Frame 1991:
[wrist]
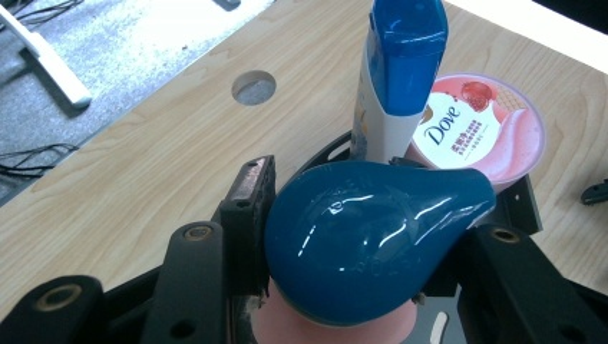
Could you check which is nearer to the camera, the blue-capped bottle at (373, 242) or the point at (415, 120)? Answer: The blue-capped bottle at (373, 242).
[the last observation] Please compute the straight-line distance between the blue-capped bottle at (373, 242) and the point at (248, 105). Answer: 29.0 centimeters.
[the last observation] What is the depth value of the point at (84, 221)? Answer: 28.9 centimeters.
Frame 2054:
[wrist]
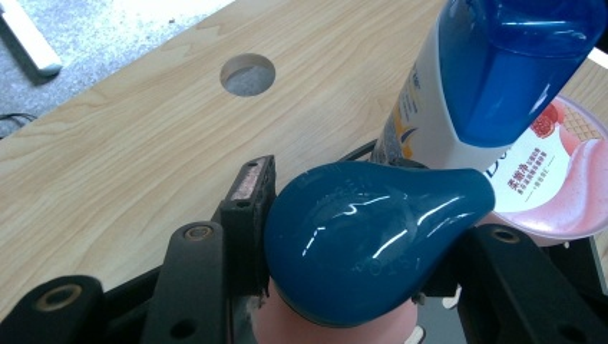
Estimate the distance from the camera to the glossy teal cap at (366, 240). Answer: 7.3 centimeters.
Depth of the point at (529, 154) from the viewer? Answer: 16.8 centimeters.
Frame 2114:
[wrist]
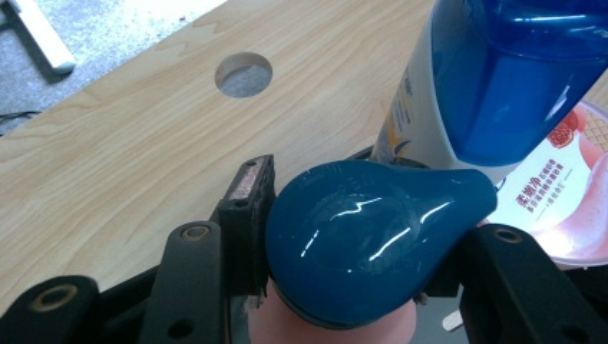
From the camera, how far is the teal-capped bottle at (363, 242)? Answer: 7.2 centimeters.
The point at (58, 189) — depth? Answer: 22.9 centimeters.
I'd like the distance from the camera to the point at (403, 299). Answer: 7.4 centimeters.
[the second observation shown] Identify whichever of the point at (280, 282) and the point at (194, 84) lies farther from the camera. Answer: The point at (194, 84).
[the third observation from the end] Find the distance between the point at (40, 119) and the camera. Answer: 114.3 centimeters.
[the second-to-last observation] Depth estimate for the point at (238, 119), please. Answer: 26.1 centimeters.
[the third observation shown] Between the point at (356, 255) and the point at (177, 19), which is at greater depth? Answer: The point at (177, 19).
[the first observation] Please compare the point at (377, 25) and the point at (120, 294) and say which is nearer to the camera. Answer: The point at (120, 294).
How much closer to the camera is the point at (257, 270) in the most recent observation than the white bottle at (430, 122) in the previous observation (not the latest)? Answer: 3.2 centimeters.
